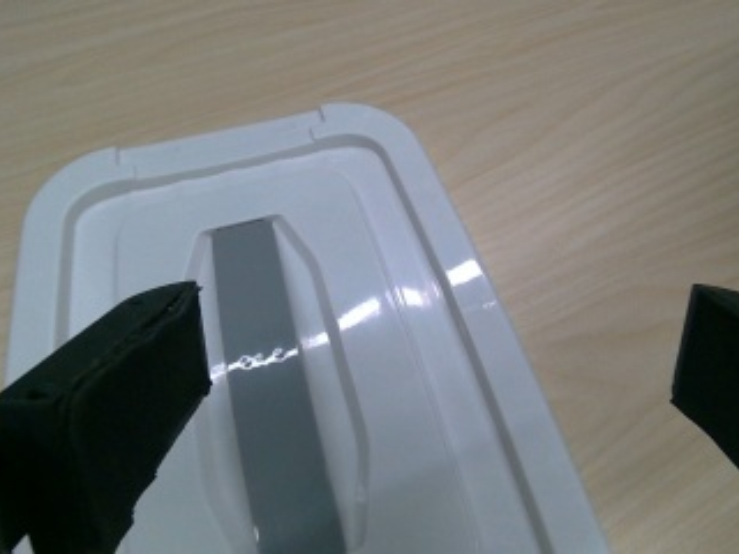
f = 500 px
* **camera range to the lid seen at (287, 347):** 18.7 cm
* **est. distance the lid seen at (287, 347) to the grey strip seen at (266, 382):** 1.4 cm
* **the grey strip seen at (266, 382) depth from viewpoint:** 18.1 cm
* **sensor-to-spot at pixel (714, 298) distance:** 7.8 cm
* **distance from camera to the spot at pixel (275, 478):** 16.6 cm
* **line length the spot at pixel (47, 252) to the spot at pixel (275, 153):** 10.1 cm
